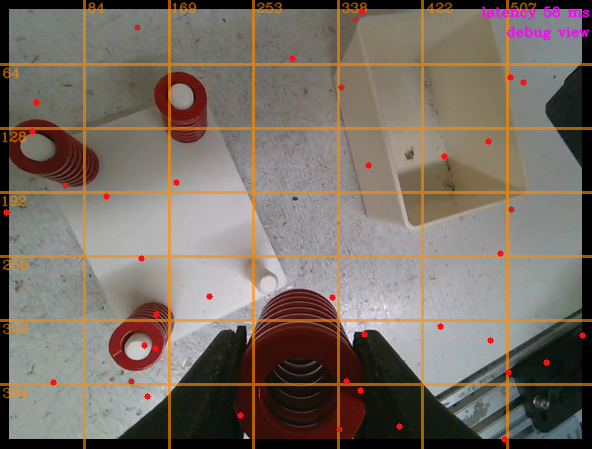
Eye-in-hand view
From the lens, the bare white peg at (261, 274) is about 8.5 inches away.
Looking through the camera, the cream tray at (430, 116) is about 12.5 inches away.
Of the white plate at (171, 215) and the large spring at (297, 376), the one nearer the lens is the large spring.
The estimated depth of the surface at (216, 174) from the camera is 10.2 inches.
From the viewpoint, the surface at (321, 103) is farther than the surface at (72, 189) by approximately 2.3 inches.
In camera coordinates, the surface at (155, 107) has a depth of 9.8 inches.
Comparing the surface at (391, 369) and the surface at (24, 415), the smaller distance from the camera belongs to the surface at (391, 369).
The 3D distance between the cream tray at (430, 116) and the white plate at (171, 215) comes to 9.5 inches.
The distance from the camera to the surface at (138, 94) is 10.2 inches.
